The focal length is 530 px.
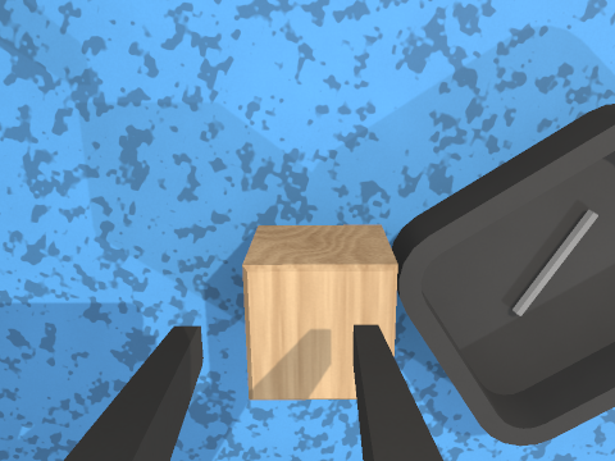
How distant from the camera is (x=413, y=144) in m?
0.177

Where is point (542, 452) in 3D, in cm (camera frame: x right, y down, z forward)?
(9.4, 8.9, 21.0)

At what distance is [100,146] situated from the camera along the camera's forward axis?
180mm

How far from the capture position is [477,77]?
170 millimetres

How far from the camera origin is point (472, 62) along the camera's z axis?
16.9 centimetres

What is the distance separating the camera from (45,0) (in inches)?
6.58

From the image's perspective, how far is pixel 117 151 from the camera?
0.590 feet

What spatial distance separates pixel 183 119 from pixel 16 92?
54mm

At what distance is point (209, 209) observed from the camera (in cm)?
18.5

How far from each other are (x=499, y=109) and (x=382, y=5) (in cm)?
5.1

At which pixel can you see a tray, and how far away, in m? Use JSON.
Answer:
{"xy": [605, 291], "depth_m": 0.187}

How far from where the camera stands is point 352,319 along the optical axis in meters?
0.149

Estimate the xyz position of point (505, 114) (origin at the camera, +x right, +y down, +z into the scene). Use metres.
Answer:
(0.065, -0.038, 0.173)

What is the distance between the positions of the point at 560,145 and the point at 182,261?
131mm

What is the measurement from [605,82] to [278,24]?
0.352 feet

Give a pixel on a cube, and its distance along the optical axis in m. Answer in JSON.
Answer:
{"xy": [314, 306], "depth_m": 0.148}
